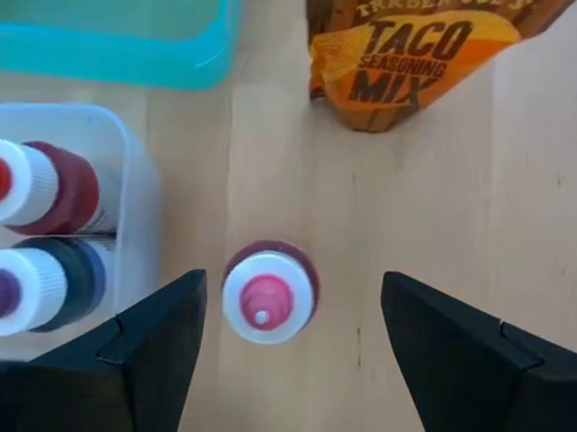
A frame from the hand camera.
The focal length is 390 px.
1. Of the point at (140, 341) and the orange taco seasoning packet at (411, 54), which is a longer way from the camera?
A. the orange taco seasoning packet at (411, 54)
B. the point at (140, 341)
A.
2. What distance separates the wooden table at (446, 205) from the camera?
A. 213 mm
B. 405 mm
A.
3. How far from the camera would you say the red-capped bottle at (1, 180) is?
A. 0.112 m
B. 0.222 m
A.
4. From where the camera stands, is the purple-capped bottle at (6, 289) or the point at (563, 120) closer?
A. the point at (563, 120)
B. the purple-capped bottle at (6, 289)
B.
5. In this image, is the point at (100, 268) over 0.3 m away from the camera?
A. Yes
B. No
B.
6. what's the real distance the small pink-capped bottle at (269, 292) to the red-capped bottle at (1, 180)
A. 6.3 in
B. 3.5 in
B.
